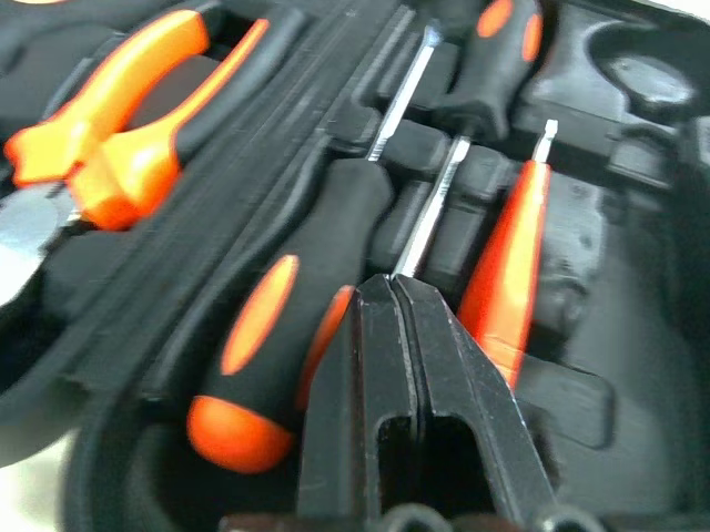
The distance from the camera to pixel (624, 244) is 0.132 metres.
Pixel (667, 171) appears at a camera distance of 0.137 metres.
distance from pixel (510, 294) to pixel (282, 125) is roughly 0.074 metres
